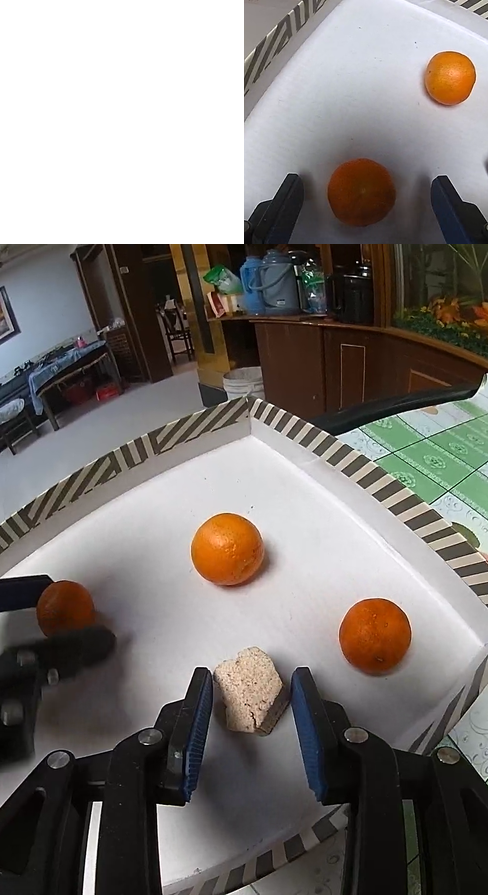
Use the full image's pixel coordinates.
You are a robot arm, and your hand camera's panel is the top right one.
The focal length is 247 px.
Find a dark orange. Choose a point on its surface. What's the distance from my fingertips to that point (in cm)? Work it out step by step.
Where the fingertips would meet: at (366, 185), depth ≈ 13.1 cm
Dark orange: at (362, 198), depth ≈ 10.3 cm
Ahead = object depth − fingertip depth = 10.3 − 13.1 = -2.8 cm
Right of the fingertips ≈ -0.2 cm
Down from the fingertips ≈ -0.2 cm
Total distance = √(ahead² + right² + down²) = √((-2.8)² + (-0.2)² + (-0.2)²) = 2.8 cm
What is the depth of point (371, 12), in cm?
19.0
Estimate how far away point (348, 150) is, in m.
0.138
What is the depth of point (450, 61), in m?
0.138
